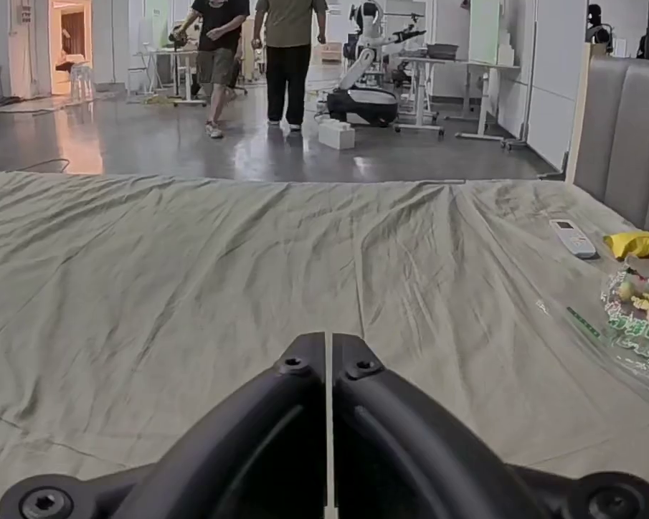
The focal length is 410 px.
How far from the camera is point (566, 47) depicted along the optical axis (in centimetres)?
212.2

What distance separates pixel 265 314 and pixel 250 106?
4.744 metres

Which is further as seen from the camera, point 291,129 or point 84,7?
point 84,7

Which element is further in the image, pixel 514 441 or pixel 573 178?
pixel 573 178

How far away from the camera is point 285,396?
0.284ft

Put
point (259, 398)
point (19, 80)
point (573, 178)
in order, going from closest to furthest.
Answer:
point (259, 398) → point (573, 178) → point (19, 80)

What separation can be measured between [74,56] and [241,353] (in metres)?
7.535

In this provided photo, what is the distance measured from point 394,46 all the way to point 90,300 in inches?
167.45

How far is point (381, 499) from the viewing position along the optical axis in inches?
3.18

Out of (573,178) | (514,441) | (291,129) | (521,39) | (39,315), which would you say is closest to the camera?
(514,441)

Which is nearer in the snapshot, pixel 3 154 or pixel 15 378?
pixel 15 378

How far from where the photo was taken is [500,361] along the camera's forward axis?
1.455 feet

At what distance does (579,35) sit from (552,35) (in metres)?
0.486

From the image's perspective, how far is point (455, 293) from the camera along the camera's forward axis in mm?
565

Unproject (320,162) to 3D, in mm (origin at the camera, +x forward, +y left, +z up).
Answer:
(2837, 26, 688)

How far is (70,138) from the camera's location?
137.13 inches

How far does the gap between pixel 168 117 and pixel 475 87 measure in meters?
3.774

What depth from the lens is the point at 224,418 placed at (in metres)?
0.077

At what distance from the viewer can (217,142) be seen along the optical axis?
131.59 inches

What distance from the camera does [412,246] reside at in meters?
0.691

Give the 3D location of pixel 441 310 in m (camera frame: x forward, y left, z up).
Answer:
(0.532, -0.154, -0.072)

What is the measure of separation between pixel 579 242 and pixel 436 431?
73.9cm

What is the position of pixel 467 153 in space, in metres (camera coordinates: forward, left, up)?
(3.073, -1.166, 0.821)
